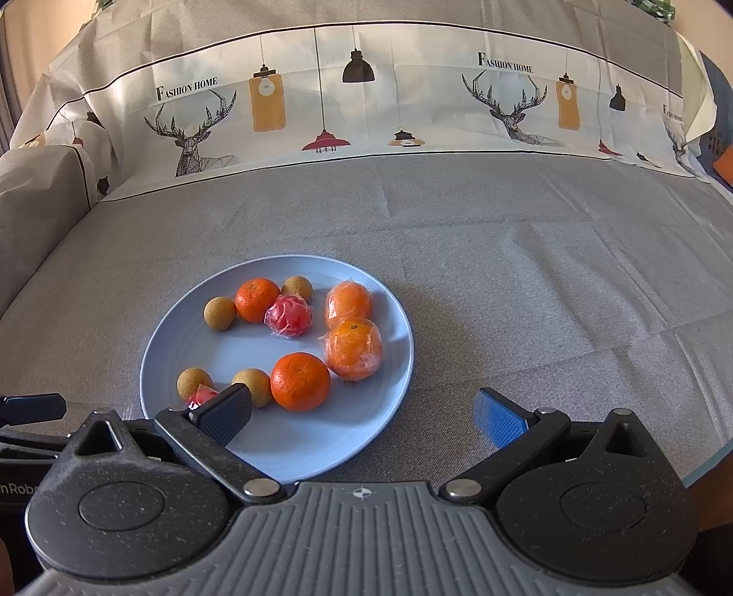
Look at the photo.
(1) What sign is the grey cloth at (573,284)'s horizontal offset from centre if rightward counts as positive, positive or negative?
a. positive b. negative
Solution: a
(2) After mirroring the image left-to-right, is the grey cloth at (573,284) on the left or right side?
a. right b. left
Solution: b
